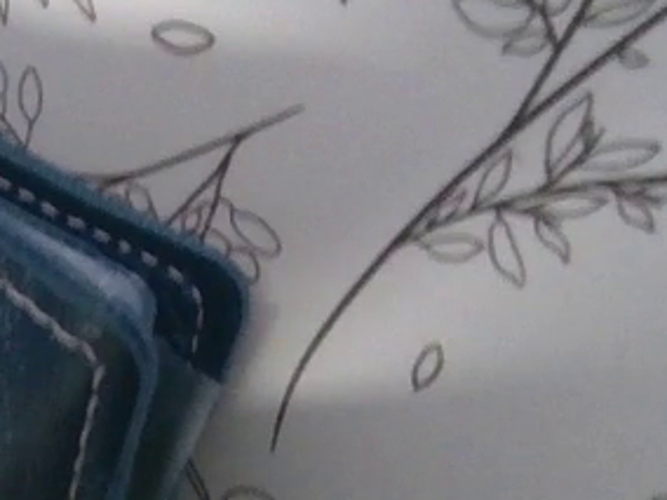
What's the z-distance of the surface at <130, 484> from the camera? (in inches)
3.3 inches, roughly.

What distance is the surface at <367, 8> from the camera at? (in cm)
Its depth is about 8.0 centimeters.

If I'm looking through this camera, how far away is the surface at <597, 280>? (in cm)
About 7.9 centimeters.

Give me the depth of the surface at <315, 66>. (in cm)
Roughly 8.2 centimeters from the viewpoint.

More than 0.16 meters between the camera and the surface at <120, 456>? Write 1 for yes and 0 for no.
0

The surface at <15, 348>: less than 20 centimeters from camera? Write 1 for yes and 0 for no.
1

